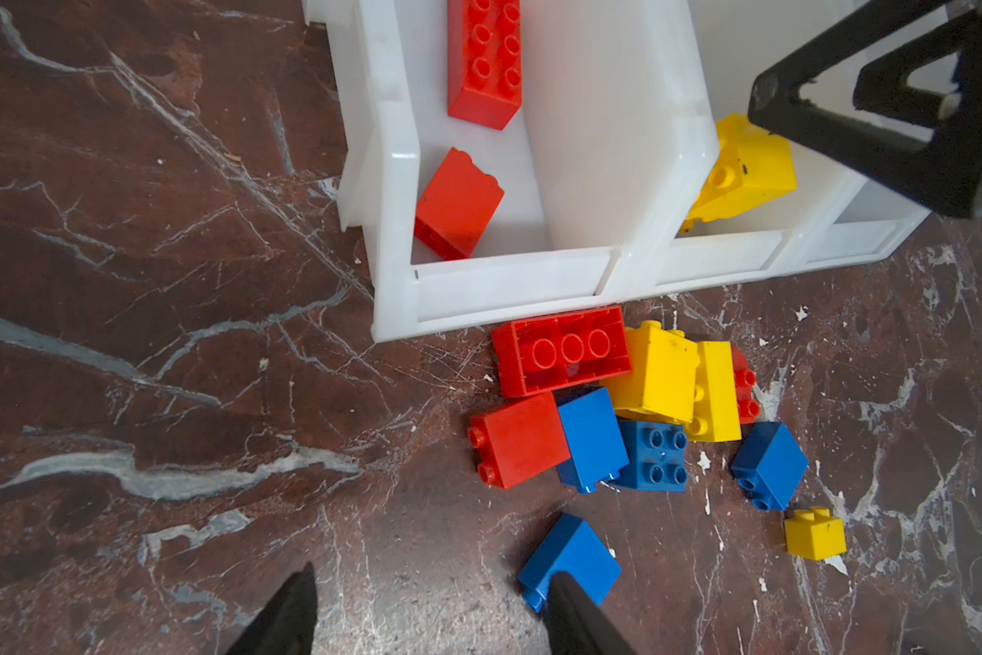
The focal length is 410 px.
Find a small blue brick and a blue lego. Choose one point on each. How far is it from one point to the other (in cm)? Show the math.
Small blue brick: pixel (657, 444), depth ≈ 20.6 cm
Blue lego: pixel (572, 552), depth ≈ 18.9 cm
Difference across the image ≈ 6.5 cm
Depth difference = 20.6 − 18.9 = 1.7 cm
Straight-line distance = √(difference across the image² + depth difference²) = √(6.5² + 1.7²) = 6.7 cm
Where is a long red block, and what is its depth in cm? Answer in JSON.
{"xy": [568, 350], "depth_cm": 19.9}
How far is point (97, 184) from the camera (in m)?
0.153
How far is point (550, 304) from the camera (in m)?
0.178
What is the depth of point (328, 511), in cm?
16.9
